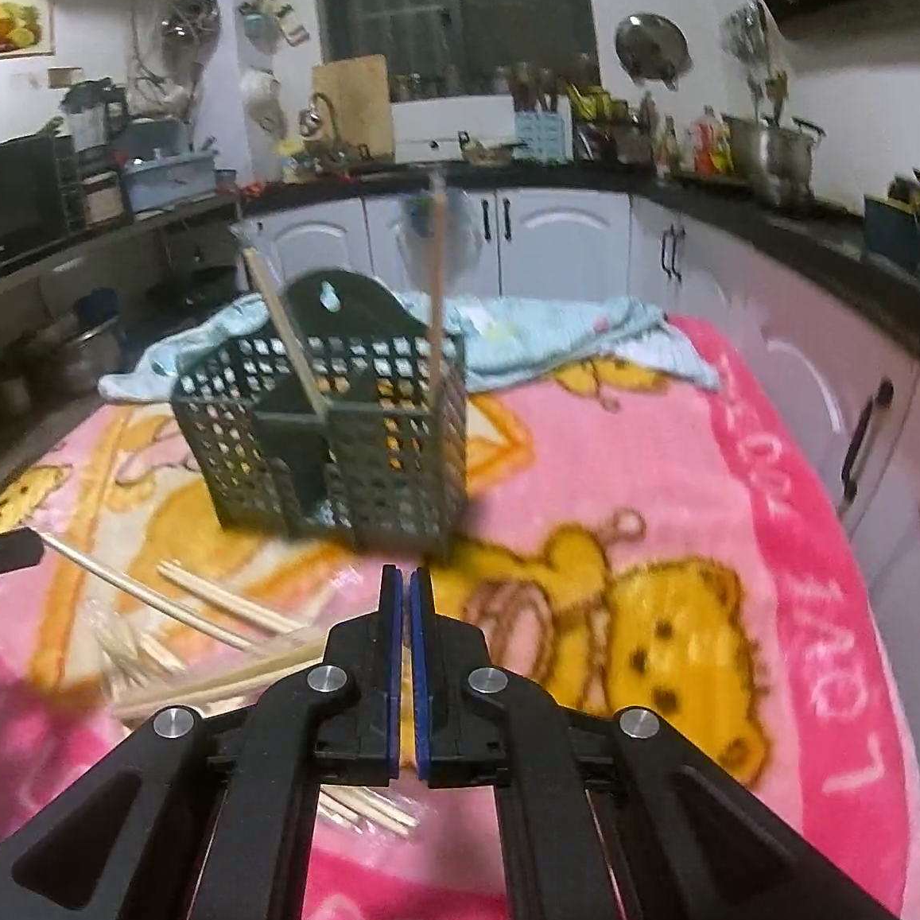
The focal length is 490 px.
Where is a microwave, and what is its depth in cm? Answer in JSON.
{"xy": [17, 214], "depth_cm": 65.7}
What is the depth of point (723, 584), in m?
0.242
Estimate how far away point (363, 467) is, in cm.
26.9
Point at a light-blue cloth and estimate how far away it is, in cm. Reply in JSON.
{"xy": [517, 339], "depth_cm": 50.2}
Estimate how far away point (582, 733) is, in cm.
6.9
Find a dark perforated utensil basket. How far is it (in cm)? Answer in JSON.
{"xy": [375, 472], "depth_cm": 26.8}
